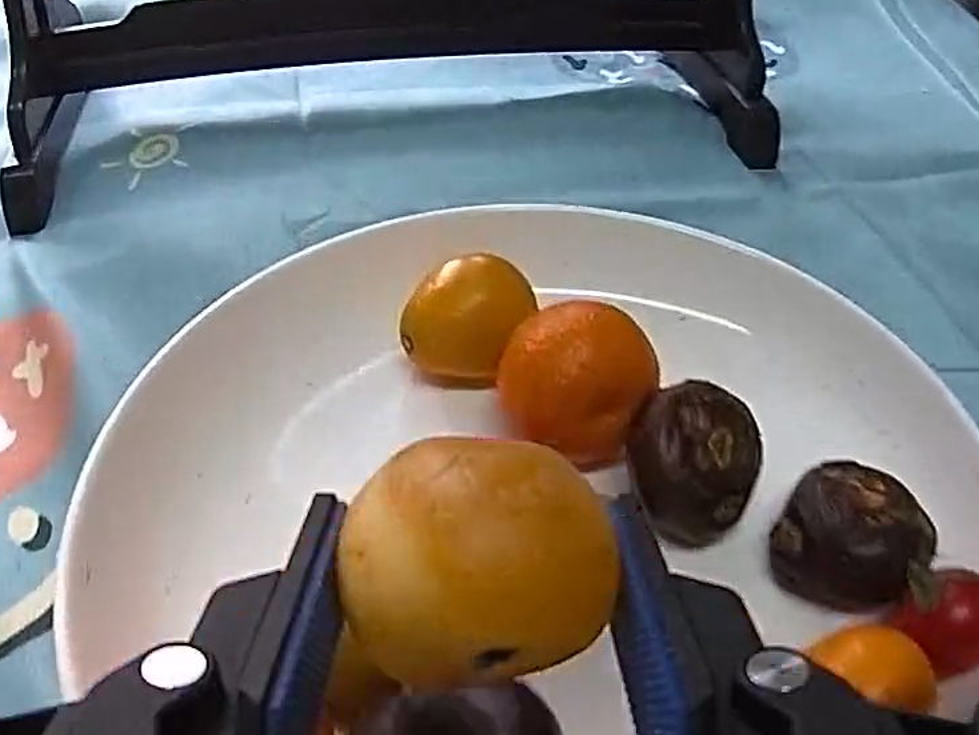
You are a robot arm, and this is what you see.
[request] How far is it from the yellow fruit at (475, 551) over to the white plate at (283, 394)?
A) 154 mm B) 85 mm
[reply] A)
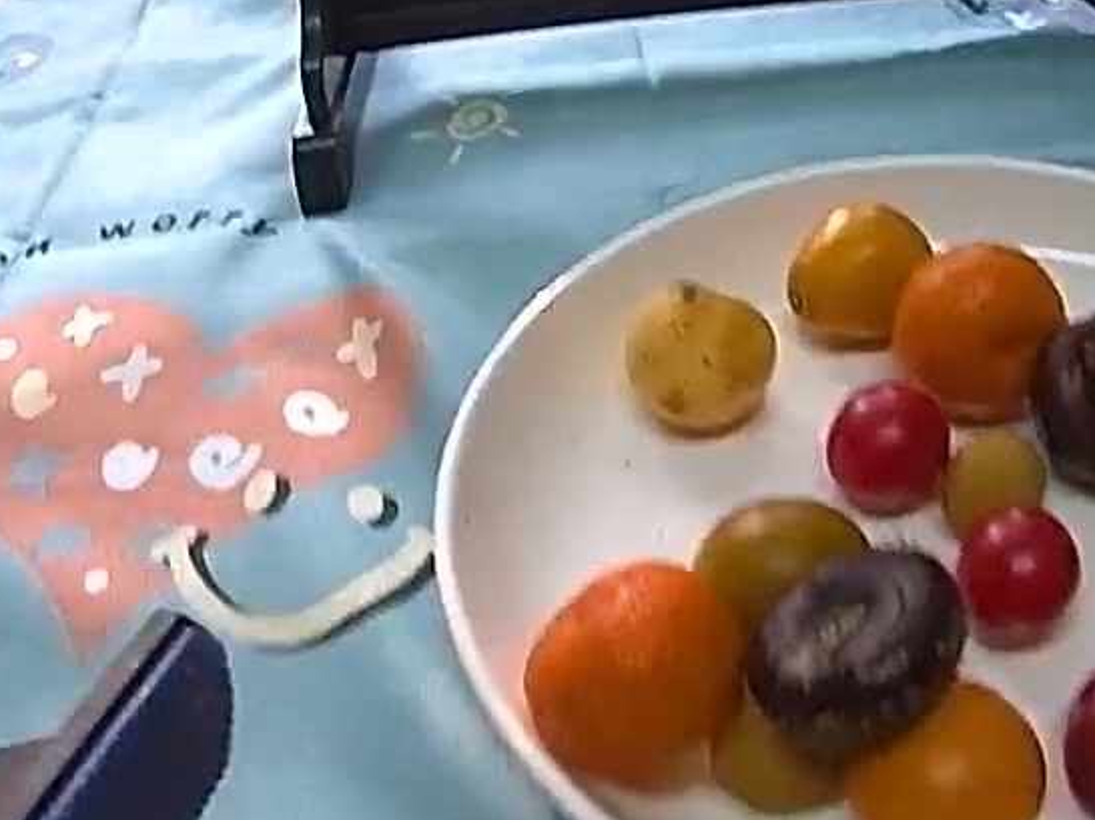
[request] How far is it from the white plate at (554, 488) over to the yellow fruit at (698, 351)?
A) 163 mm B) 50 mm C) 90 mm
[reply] B)
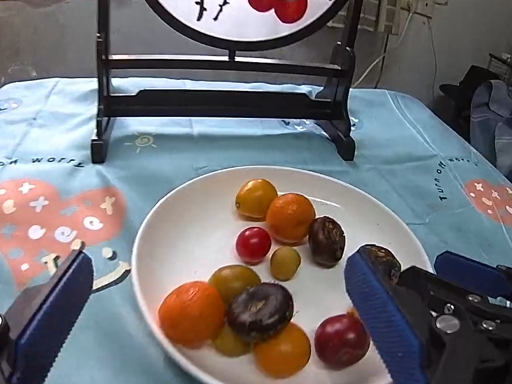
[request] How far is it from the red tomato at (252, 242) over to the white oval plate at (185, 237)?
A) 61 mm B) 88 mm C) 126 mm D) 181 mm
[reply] A)
